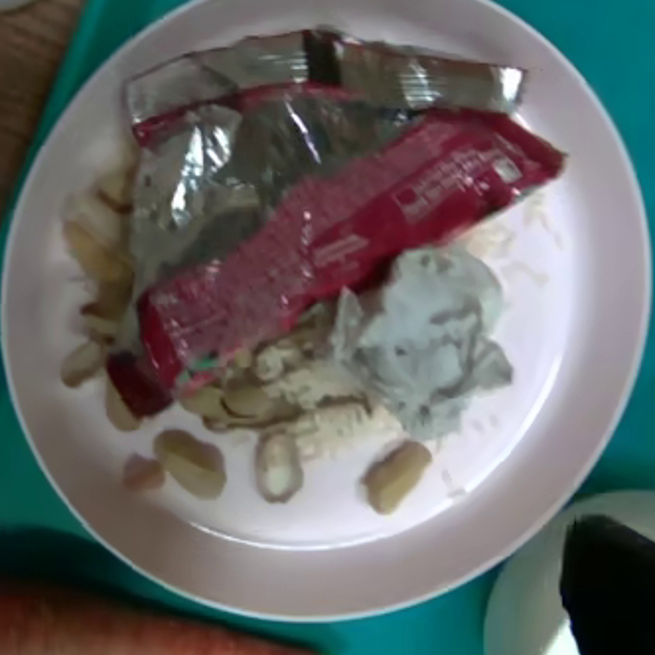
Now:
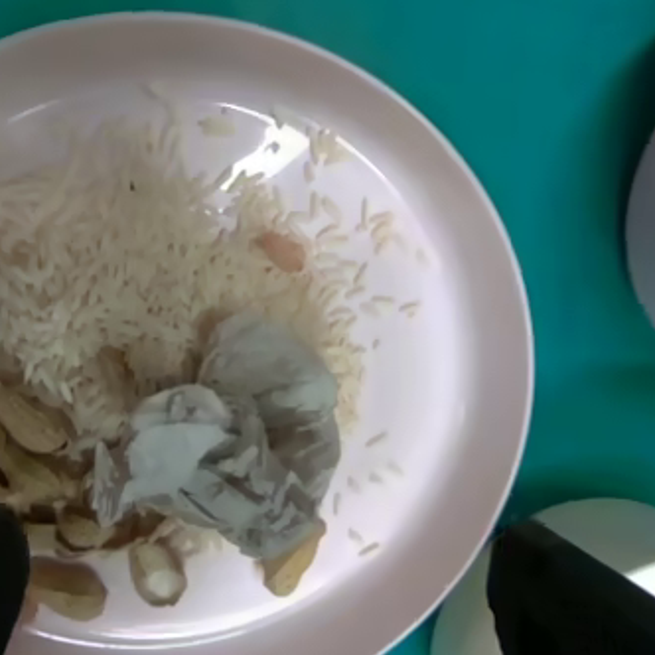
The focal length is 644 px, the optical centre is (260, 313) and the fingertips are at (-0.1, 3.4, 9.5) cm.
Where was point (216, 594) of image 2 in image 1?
[320, 502]
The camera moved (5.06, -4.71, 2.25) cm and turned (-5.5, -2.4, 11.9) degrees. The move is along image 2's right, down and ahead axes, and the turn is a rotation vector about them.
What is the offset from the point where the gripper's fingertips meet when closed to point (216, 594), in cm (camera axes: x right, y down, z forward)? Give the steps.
Match in image 1: (320, 502)
Lens distortion: small
Without the rotation = (320, 502) rotated by (5.5, 2.4, -11.9) degrees = (376, 419)
Shift in y = 419 − 594 = -175 px
Pixels from centre = 419 − 313 = 106 px
Depth = (focal length × move down − pixels from centre × move ahead) / shift = (644 × (-4.71) − 106 × 2.25) / (-175) = (-3033.24 − 238.5) / (-175) = -3271.74 / (-175) = 18.7 cm
Right of the camera = (x − centre x) × depth / focal length = (216 − 260) × 18.7 / 644 = -1.3 cm
Down from the camera = (y − centre y) × depth / focal length = (594 − 313) × 18.7 / 644 = 8.2 cm
Offset = (right, down, depth) − fingertips = (-1.3, 8.2, 18.7) − (-0.1, 3.4, 9.5) = (-1.2, 4.8, 9.2) cm
Would closing now pinch that exact spot? no
